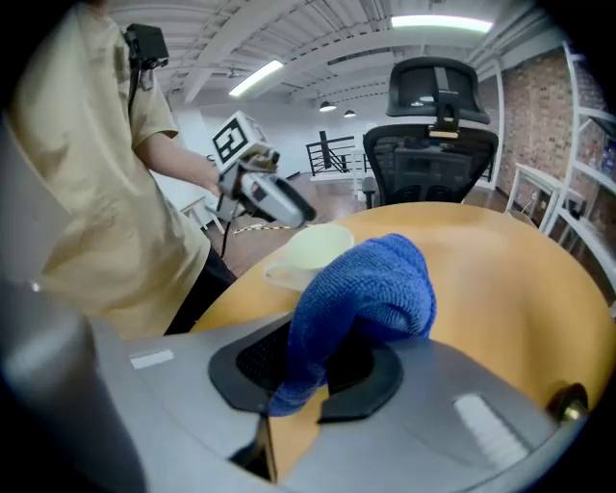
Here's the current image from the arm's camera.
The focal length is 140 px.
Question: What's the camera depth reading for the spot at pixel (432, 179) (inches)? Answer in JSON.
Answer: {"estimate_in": 18.6}

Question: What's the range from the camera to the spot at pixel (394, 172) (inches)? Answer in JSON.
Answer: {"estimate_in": 20.3}

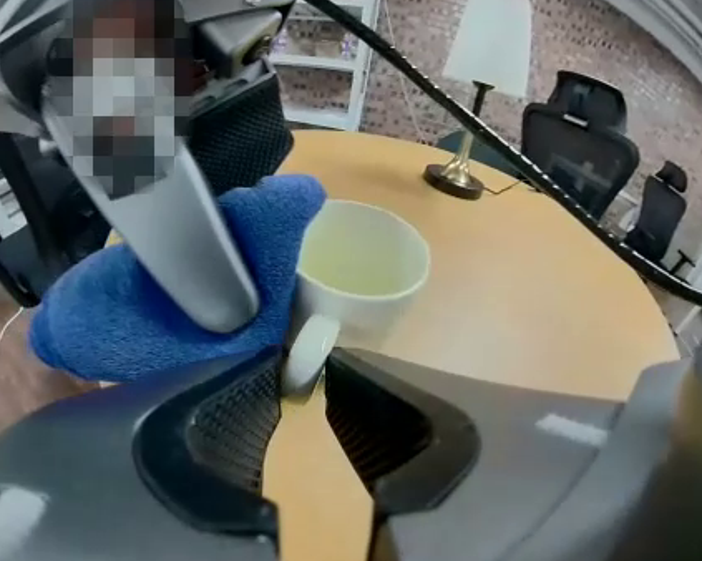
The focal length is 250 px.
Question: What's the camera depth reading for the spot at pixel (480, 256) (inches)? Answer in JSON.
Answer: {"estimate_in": 12.9}

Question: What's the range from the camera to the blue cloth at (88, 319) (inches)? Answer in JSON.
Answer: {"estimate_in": 2.8}

